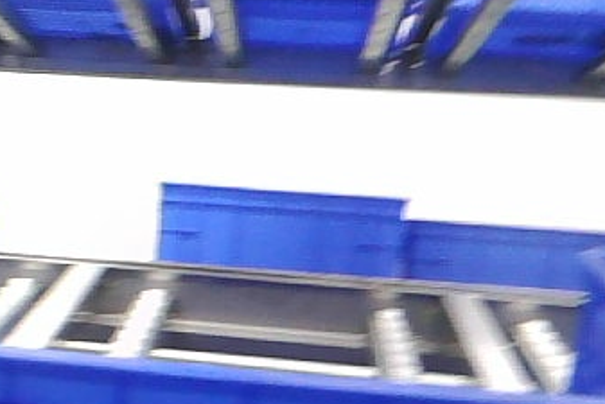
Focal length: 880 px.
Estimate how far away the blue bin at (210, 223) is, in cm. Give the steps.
Actual size ≈ 32.4 cm
Edge pixels: (161, 222), (403, 238)
Size in pixels = √((403 - 161)² + (238 - 222)²) = 243 px
Depth = focal length · actual size / size in pixels = 880 · 32.4 / 243 = 117.3 cm
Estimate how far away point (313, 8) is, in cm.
121.8
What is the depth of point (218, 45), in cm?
130.8
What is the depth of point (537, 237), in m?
1.286
